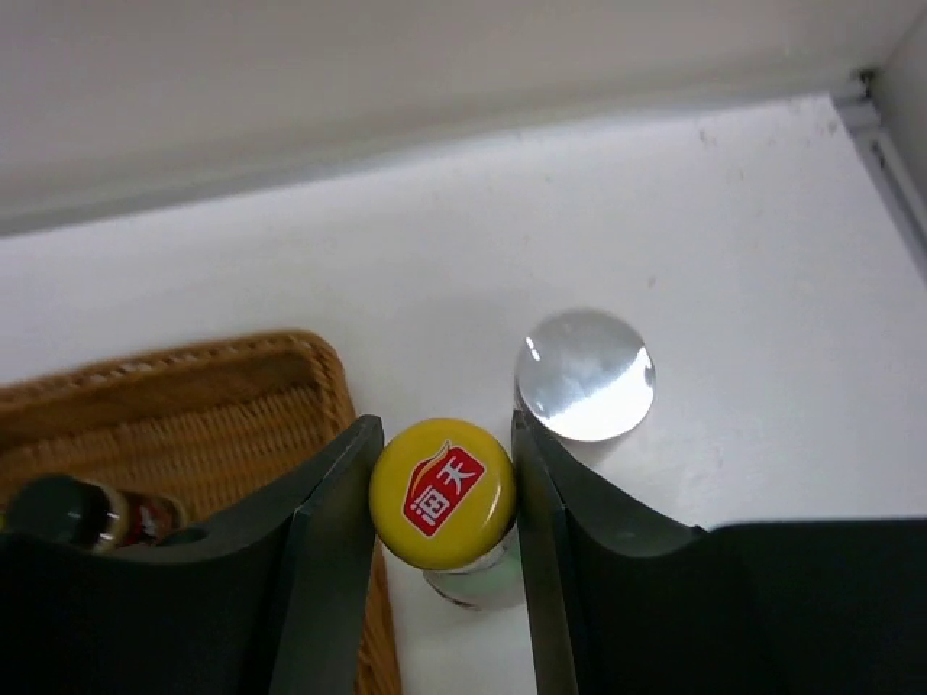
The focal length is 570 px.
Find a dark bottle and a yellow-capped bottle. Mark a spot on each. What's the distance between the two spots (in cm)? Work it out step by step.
Dark bottle: at (94, 517), depth ≈ 27.4 cm
Yellow-capped bottle: at (442, 484), depth ≈ 11.5 cm
Offset across the image ≈ 18.4 cm
Depth offset = 27.4 - 11.5 = 15.9 cm
Straight-line distance = √(offset across the image² + depth offset²) = √(18.4² + 15.9²) = 24.3 cm
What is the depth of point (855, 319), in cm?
39.4
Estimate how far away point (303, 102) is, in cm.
43.3
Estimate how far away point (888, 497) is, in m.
0.351
